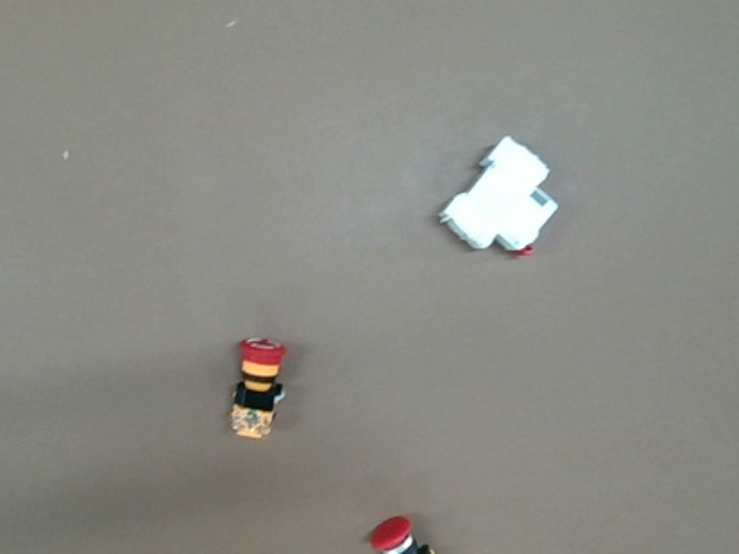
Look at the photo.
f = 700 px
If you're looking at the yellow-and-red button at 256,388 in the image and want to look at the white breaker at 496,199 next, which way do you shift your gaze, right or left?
right
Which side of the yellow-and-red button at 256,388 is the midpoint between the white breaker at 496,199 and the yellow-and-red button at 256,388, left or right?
right
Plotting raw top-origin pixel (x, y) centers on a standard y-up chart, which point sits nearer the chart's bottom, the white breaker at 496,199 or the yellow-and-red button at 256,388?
the white breaker
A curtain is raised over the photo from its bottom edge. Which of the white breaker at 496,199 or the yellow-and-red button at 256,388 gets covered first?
the yellow-and-red button
